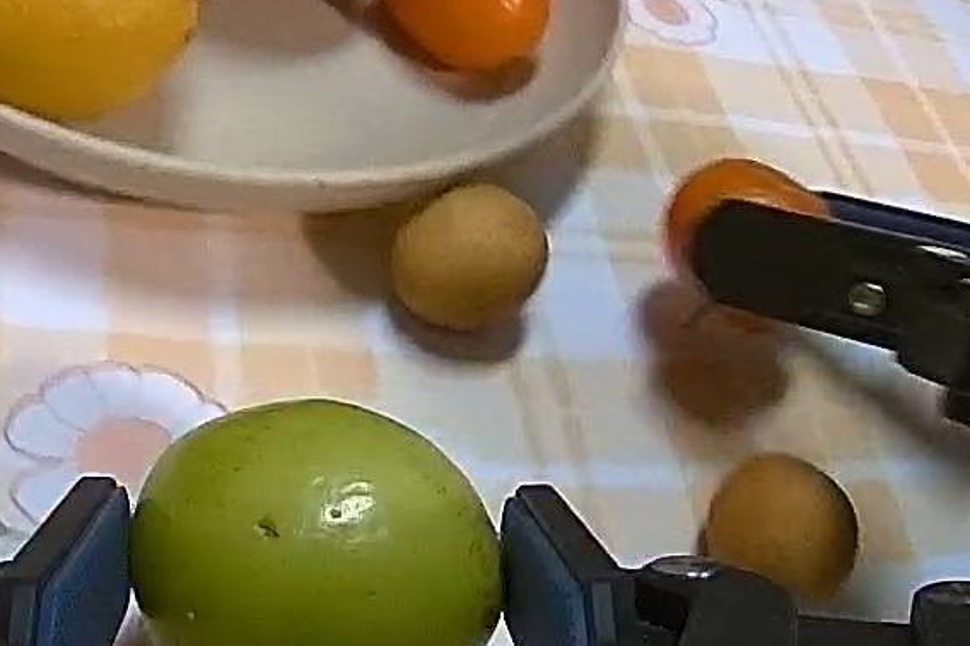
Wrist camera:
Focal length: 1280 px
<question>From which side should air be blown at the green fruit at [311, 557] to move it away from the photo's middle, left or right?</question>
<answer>right</answer>
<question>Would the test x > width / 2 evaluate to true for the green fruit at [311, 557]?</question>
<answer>no</answer>
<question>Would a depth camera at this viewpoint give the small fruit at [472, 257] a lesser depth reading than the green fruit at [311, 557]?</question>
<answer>no</answer>
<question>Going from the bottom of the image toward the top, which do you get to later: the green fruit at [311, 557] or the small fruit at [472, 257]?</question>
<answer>the small fruit</answer>
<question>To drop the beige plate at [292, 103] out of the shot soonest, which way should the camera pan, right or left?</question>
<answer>right</answer>
